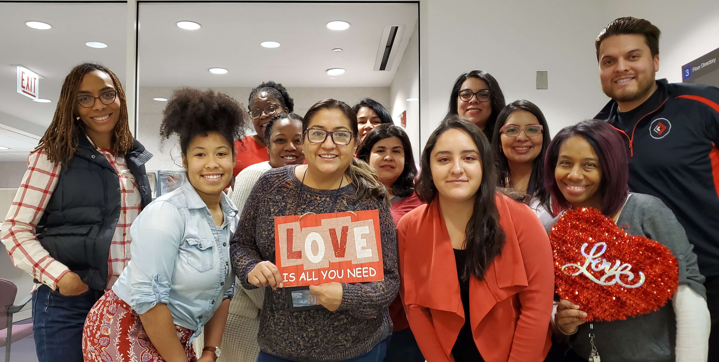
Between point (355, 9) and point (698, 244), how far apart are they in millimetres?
3026

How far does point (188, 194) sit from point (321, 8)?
282 cm

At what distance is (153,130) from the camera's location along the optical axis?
3.71 metres

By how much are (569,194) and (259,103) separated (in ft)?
6.47

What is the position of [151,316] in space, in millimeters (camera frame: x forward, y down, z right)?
(1354, 400, -612)

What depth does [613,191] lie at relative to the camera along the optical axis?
159 cm

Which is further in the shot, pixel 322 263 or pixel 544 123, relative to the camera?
pixel 544 123

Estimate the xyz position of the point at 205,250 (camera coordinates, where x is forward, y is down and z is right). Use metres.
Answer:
(1.48, 0.22, -0.49)

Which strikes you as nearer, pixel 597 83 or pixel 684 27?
pixel 684 27

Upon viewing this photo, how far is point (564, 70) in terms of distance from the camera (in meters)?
3.82

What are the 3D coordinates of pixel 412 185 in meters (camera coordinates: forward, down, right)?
(2.31, 0.02, 0.26)

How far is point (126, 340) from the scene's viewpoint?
1.38m

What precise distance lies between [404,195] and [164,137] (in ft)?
3.69

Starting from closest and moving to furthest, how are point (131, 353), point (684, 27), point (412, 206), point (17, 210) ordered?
point (131, 353) < point (17, 210) < point (412, 206) < point (684, 27)

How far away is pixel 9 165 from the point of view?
12.4ft

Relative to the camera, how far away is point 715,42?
2.63m

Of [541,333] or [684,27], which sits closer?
[541,333]

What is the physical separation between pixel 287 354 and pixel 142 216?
0.63 m

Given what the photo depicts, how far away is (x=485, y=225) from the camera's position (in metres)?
1.51

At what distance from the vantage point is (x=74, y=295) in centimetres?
168

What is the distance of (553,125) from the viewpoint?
3.86 metres

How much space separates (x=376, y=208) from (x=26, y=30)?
3.95m

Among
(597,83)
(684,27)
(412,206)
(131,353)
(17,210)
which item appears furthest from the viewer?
(597,83)
